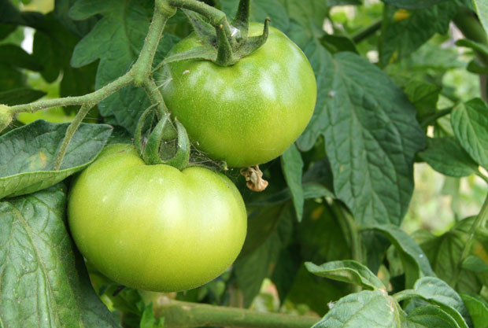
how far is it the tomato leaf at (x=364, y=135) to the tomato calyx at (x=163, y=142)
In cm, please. 15.2cm
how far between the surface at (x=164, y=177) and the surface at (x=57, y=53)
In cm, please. 25.5cm
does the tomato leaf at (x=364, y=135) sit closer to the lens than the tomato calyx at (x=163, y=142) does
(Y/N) N
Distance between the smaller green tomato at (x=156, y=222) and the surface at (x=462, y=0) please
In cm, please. 27.4cm
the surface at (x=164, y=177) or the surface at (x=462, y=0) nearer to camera the surface at (x=164, y=177)
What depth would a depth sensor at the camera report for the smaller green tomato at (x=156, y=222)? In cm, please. 29.5cm
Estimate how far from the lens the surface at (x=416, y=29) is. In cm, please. 50.8cm
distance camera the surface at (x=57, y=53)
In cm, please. 53.0cm
